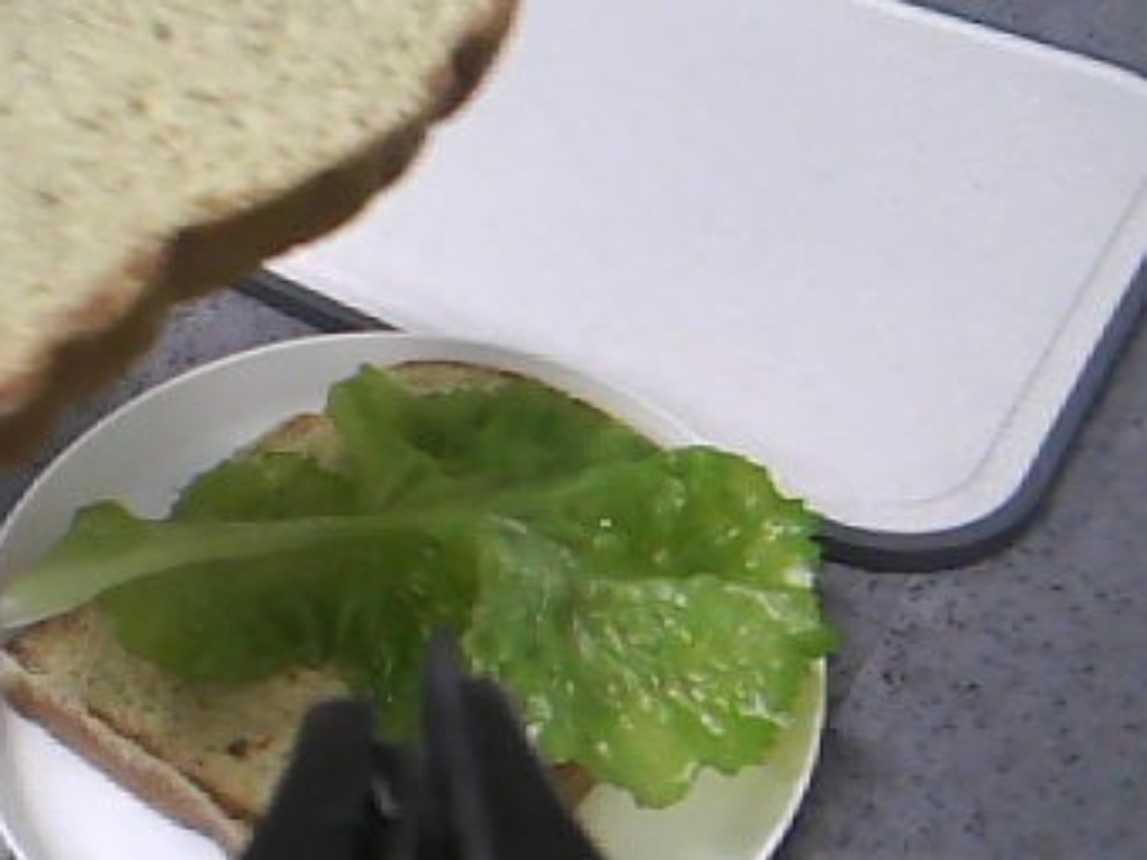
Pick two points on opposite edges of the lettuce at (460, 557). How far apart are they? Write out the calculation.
Physical span ≈ 14.1 cm
Edges: (191, 485), (823, 656)
Span in pixels = √((823 - 191)² + (656 - 485)²) = 655 px
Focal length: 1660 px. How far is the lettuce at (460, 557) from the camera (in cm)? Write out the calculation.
Distance from the camera = focal length × physical span / span in pixels = 1660 × 14.1 / 655 = 35.7 cm
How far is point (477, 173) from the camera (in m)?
0.504
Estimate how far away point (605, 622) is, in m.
0.336
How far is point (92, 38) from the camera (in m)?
0.260
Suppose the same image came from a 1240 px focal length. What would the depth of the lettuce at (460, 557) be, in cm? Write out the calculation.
Distance from the camera = focal length × physical span / span in pixels = 1240 × 14.1 / 655 = 26.7 cm
